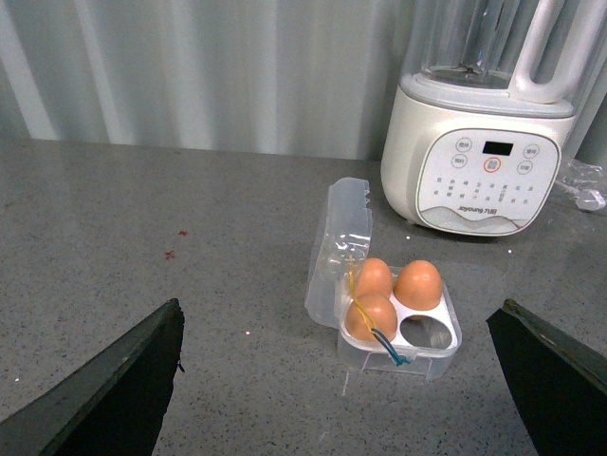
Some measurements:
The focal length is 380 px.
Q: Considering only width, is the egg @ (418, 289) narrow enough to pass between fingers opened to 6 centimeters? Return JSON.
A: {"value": true}
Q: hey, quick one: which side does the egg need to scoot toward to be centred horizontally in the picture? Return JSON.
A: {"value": "left"}
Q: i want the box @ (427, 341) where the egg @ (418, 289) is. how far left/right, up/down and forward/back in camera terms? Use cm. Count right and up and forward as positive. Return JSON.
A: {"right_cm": -0.5, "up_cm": 4.3, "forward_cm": 0.7}
